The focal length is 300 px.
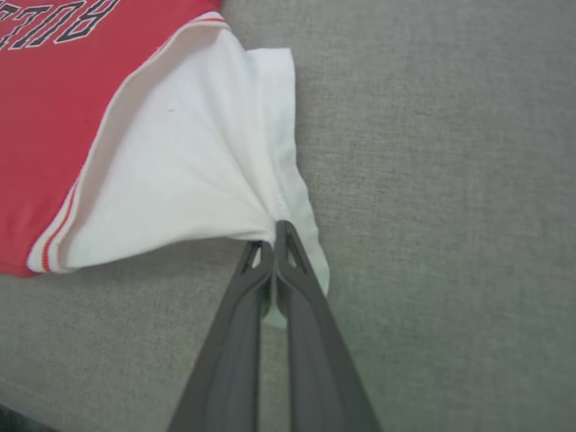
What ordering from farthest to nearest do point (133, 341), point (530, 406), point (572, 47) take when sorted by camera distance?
point (572, 47), point (133, 341), point (530, 406)

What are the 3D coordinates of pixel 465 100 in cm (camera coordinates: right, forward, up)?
(8.9, 14.9, 5.8)

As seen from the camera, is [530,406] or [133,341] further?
[133,341]

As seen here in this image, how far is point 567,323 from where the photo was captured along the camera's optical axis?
0.12 metres

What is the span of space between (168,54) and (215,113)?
0.05m

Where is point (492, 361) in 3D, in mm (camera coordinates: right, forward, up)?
(79, 115, -56)

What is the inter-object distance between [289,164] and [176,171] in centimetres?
5.6

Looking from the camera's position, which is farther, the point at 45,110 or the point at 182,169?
the point at 45,110

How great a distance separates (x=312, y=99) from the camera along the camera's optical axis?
154 mm

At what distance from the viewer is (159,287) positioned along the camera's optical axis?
141mm

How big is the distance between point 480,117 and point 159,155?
0.530 feet

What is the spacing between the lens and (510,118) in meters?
0.14

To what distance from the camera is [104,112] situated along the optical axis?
163 millimetres

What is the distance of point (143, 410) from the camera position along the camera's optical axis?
0.12 metres

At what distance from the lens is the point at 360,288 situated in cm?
12.3

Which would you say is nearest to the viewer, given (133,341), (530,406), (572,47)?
(530,406)

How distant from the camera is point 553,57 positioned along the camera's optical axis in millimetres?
157

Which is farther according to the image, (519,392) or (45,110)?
(45,110)

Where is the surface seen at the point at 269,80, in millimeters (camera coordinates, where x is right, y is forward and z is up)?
(-10, 152, 72)

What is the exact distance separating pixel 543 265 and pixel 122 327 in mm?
190

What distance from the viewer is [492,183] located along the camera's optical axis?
13.4cm

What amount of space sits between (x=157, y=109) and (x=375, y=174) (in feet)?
0.40

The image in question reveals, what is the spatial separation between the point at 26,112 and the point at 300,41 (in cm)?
17.7
